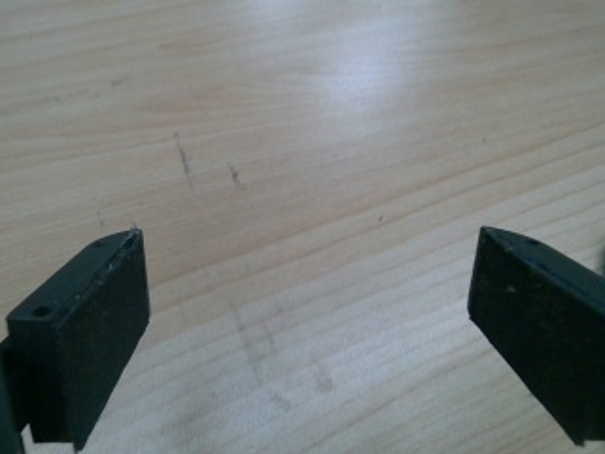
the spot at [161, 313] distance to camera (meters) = 0.148
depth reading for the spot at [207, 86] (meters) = 0.229
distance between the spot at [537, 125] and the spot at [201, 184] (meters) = 0.184
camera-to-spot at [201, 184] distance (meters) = 0.186
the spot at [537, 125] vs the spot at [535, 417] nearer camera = spot at [535, 417]
